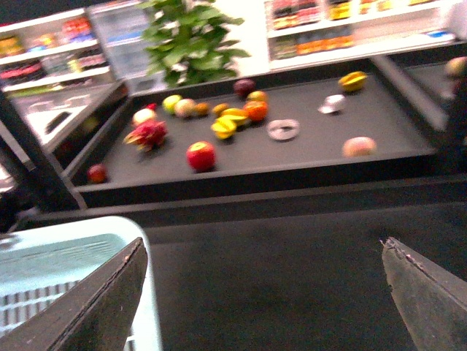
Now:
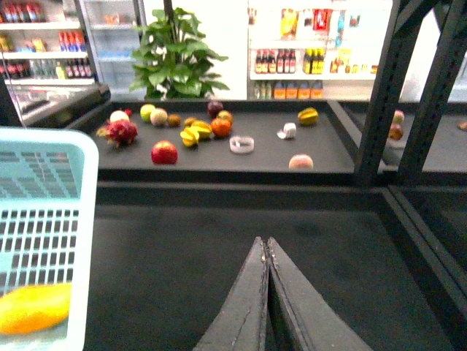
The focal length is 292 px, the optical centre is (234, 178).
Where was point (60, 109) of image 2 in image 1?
[84, 119]
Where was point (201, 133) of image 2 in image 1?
[234, 122]
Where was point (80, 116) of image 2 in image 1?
[105, 121]
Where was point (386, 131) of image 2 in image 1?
out of view
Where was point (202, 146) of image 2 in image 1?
[239, 136]
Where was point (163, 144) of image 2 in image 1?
[197, 145]
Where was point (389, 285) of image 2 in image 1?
out of view
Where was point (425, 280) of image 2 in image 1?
out of view
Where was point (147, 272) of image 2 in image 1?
[212, 310]
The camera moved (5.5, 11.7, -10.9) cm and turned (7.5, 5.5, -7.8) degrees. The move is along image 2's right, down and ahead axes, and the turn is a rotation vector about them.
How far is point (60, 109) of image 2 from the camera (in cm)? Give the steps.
Same point in image 1: (84, 119)
Lens distortion: small
With the camera's turn undone = (84, 119) rotated by (-7.5, -5.5, 7.8) degrees = (58, 134)
Parallax in y = 134 − 109 = 25 px
Pixels from centre = 134 − 178 = -44 px
Depth = (focal length × move down − pixels from centre × move ahead) ÷ parallax = (292 × 11.7 − (-44) × (-10.9)) ÷ 25 = (3416.4 − 479.6) ÷ 25 = 2936.8 ÷ 25 = 117.5 cm
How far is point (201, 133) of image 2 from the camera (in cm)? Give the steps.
Same point in image 1: (234, 122)
Lens distortion: small
With the camera's turn undone = (234, 122) rotated by (-7.5, -5.5, 7.8) degrees = (211, 159)
Parallax in y = 159 − 133 = 26 px
Pixels from centre = 159 − 178 = -19 px
Depth = (focal length × move down − pixels from centre × move ahead) ÷ parallax = (292 × 11.7 − (-19) × (-10.9)) ÷ 26 = (3416.4 − 207.1) ÷ 26 = 3209.3 ÷ 26 = 123.4 cm
